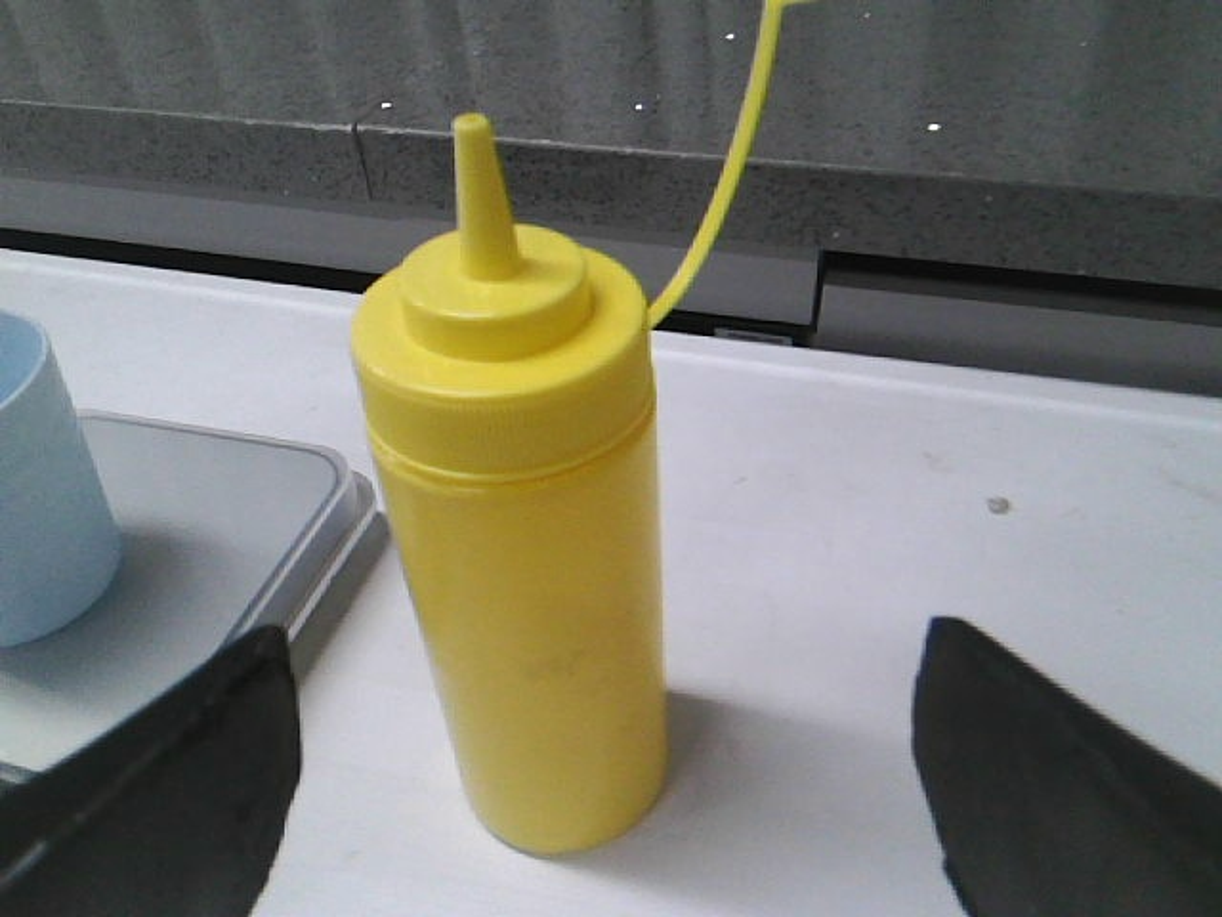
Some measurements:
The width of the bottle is 0.06m.
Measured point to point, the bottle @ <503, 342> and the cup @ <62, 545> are 0.19m apart.
